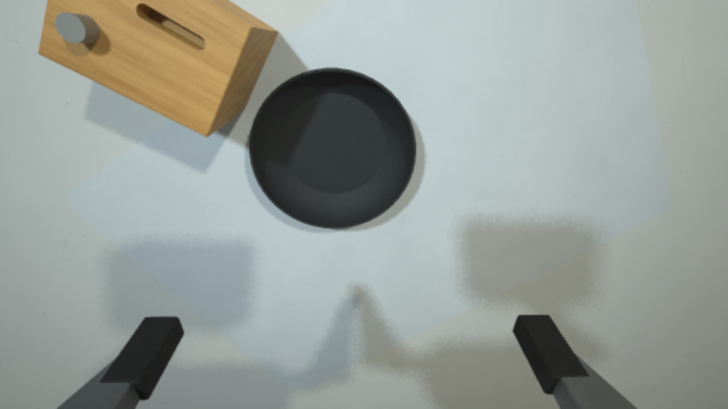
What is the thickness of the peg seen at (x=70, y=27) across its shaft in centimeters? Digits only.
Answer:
1.0
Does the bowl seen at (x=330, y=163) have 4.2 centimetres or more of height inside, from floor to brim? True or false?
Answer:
False.
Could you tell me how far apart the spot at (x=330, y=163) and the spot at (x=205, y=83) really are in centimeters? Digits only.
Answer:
9.7
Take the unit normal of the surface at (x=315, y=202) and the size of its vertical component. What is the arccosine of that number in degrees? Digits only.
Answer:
43
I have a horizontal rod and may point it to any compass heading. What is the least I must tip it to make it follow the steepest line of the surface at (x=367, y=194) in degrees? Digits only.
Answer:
41
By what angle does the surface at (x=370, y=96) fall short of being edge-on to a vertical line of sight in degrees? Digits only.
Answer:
48
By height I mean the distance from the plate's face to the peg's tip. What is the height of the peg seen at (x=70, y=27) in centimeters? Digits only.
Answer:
0.8
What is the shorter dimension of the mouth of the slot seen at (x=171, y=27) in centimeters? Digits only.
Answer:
0.5
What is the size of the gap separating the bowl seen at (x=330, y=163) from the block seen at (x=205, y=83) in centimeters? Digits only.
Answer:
1.0
